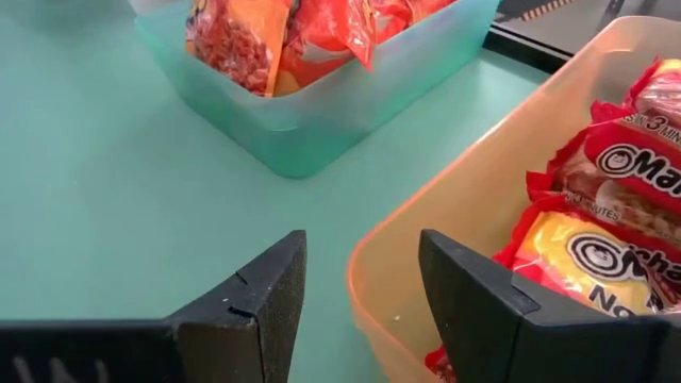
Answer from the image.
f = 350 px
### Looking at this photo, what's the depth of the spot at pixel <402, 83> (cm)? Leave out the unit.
24.9

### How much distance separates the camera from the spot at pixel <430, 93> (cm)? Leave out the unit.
28.2

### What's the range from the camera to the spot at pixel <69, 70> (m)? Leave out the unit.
0.319

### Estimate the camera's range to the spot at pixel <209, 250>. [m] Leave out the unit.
0.182

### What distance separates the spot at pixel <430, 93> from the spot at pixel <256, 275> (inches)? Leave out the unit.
9.7

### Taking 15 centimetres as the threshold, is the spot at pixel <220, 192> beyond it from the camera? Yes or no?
Yes.

